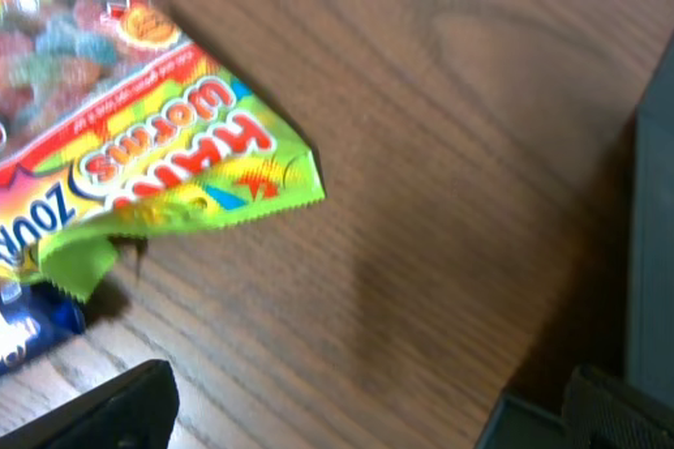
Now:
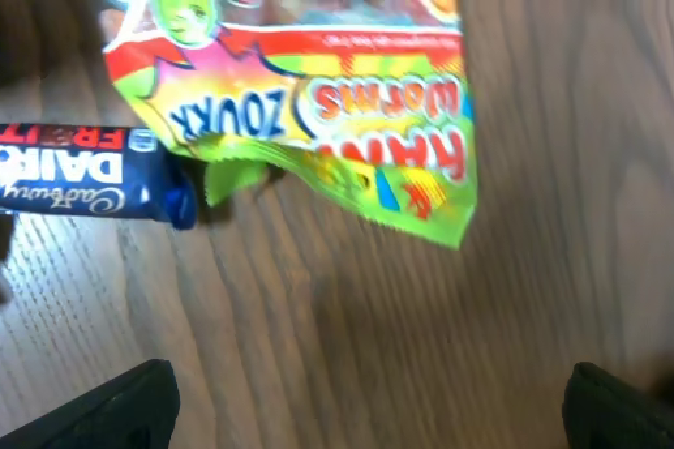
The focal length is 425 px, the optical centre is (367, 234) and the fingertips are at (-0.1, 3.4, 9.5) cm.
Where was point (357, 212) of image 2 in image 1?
[209, 227]
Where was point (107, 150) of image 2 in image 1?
out of view
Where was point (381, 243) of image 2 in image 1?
[258, 237]
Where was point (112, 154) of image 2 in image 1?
out of view
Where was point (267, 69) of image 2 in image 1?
[37, 178]
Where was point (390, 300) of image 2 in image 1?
[302, 278]
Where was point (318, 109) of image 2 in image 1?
[96, 177]
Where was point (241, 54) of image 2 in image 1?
[10, 181]
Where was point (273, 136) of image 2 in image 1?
[67, 220]
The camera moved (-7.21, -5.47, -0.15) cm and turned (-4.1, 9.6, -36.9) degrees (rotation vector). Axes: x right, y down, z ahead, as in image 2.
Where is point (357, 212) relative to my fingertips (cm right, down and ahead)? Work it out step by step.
Match in image 1: (209, 227)
Lens distortion: small
With the camera's turn undone = (209, 227) rotated by (4.1, -9.6, 36.9) degrees = (175, 71)
Disparity in x = 175 - 357 = -182 px
Pixels from centre = 175 - 367 = -192 px
Depth = (focal length * move right - pixels from centre * move ahead) / disparity = (425 * (-7.21) - (-192) * (-0.15)) / (-182) = (-3064.25 - 28.8) / (-182) = -3093.05 / (-182) = 17.0 cm
Right of the camera = (x - centre x) * depth / focal length = (357 - 367) * 17.0 / 425 = -0.4 cm
Down from the camera = (y - centre y) * depth / focal length = (212 - 234) * 17.0 / 425 = -0.9 cm
Offset = (right, down, depth) - fingertips = (-0.4, -0.9, 17.0) - (-0.1, 3.4, 9.5) = (-0.3, -4.3, 7.5) cm
Between the fingers? no
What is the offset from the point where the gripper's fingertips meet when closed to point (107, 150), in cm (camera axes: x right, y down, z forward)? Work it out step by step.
Match in image 1: out of view, so can't triangulate
Estimated depth ~ 13.7 cm
Right of the camera = (x - centre x) * depth / focal length = (107 - 367) * 13.7 / 425 = -8.4 cm
Down from the camera = (y - centre y) * depth / focal length = (150 - 234) * 13.7 / 425 = -2.7 cm
Offset = (right, down, depth) - fingertips = (-8.4, -2.7, 13.7) - (-0.1, 3.4, 9.5) = (-8.3, -6.1, 4.2) cm
Between the fingers? no
